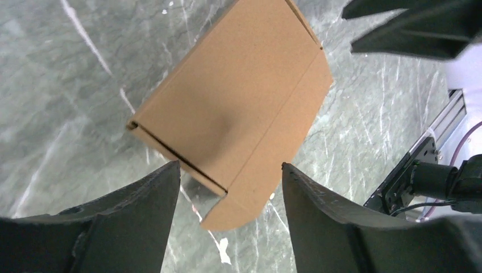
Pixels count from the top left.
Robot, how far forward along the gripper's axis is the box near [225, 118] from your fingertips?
Approx. 5.8 centimeters.

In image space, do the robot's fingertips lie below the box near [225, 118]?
Yes.

